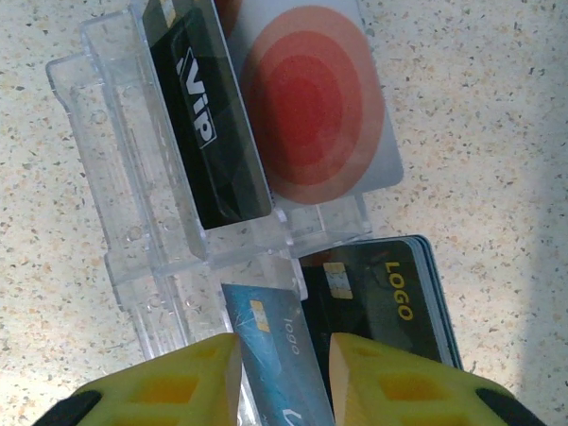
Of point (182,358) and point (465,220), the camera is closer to point (182,358).
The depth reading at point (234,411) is 8 centimeters.
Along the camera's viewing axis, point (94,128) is 19 centimeters out.
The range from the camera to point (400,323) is 9 centimeters.
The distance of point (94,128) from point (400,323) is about 17 centimeters.
